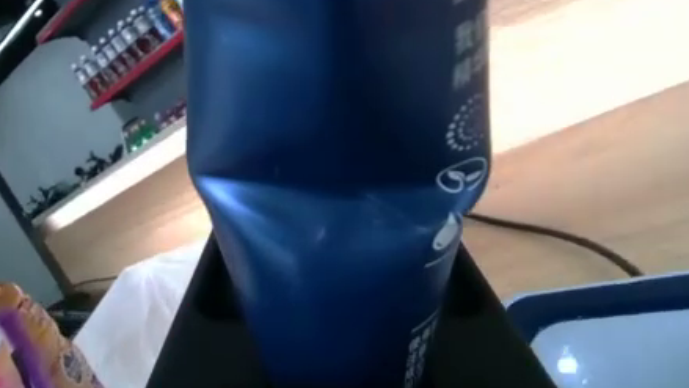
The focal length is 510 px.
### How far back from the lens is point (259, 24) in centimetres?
~4.7 centimeters

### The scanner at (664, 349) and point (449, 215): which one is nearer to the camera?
Point (449, 215)

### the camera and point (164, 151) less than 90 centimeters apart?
Yes

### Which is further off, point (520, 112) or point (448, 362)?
Point (520, 112)

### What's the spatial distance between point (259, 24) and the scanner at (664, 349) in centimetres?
~17.4 centimeters

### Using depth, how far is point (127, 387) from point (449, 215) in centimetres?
~35.7 centimeters

